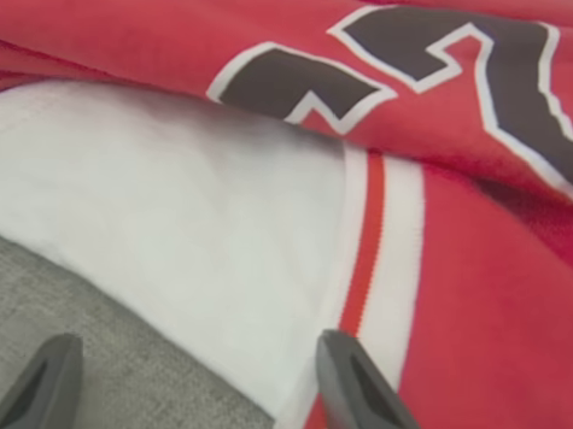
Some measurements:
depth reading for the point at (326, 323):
11cm
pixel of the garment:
(413, 169)
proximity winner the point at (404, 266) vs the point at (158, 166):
The point at (404, 266)
